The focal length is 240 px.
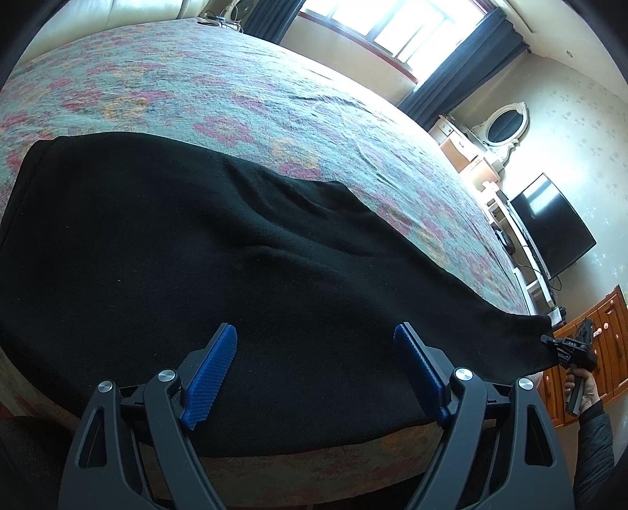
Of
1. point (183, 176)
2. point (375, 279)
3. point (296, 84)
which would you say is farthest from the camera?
point (296, 84)

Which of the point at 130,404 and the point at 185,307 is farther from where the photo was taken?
the point at 185,307

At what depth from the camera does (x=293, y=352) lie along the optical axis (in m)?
0.136

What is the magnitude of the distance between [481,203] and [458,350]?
6.932 ft

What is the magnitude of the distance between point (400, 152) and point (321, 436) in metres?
0.695

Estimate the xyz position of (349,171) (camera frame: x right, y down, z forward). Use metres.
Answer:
(0.052, -0.141, 0.347)

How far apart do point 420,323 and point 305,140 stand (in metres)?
0.301

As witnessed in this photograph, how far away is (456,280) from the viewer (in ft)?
1.009

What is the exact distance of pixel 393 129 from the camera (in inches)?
30.19

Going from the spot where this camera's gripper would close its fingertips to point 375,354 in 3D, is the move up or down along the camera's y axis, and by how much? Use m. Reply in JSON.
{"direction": "down", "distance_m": 0.032}

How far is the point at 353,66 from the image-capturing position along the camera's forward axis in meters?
2.206

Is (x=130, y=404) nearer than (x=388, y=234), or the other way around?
(x=130, y=404)

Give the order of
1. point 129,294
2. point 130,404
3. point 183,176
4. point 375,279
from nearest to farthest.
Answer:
point 130,404 < point 129,294 < point 183,176 < point 375,279

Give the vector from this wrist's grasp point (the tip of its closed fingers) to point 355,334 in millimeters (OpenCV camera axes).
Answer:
(29, 16, 37)

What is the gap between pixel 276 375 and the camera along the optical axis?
125mm

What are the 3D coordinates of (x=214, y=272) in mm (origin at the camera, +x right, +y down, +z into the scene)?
(-60, 5, 137)

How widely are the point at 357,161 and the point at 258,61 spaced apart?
0.522 meters

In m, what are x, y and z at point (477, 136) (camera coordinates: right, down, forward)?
(2.017, -1.584, 2.199)

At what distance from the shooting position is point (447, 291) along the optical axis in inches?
11.19

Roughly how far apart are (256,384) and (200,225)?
104 millimetres

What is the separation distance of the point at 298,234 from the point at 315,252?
0.020 metres

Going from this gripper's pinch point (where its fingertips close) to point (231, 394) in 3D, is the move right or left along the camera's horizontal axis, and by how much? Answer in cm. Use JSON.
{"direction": "left", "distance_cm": 4.5}

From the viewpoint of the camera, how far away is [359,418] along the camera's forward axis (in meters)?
0.131

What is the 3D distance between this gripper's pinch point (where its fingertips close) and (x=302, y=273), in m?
0.046

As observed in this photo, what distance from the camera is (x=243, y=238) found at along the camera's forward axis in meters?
0.155

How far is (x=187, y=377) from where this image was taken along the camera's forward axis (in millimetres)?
72

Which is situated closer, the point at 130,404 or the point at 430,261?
the point at 130,404
